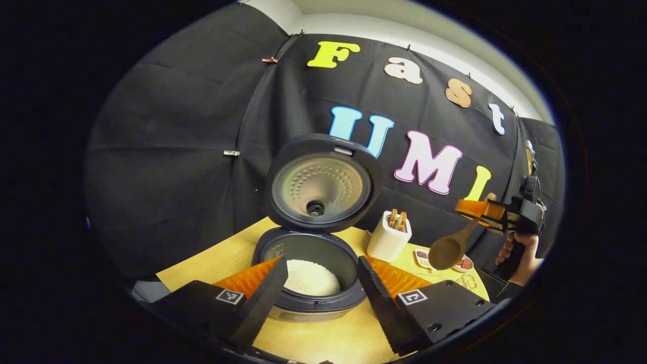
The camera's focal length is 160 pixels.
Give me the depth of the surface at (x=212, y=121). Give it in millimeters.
around 600 mm

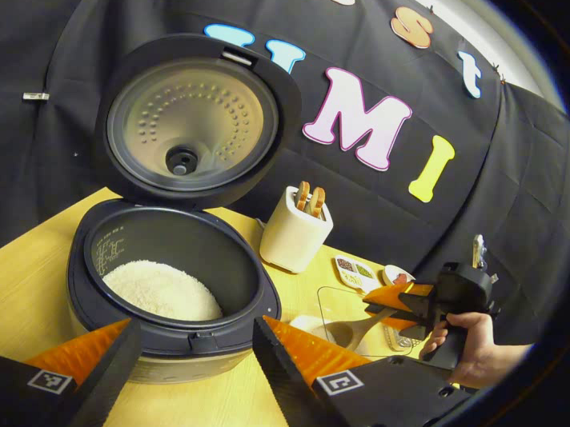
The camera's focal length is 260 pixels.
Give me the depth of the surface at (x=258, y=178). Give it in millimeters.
around 356 mm

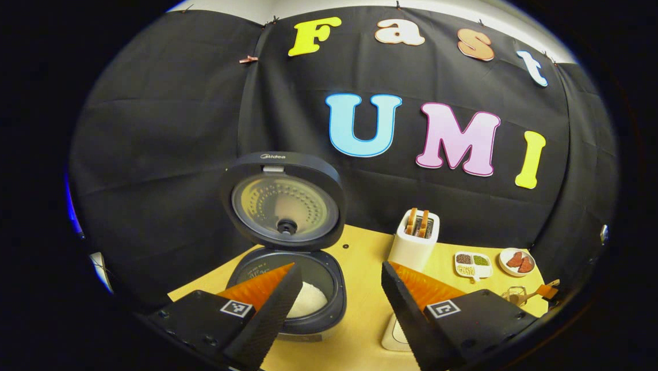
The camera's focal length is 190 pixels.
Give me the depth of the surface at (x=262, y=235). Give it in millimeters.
around 380 mm

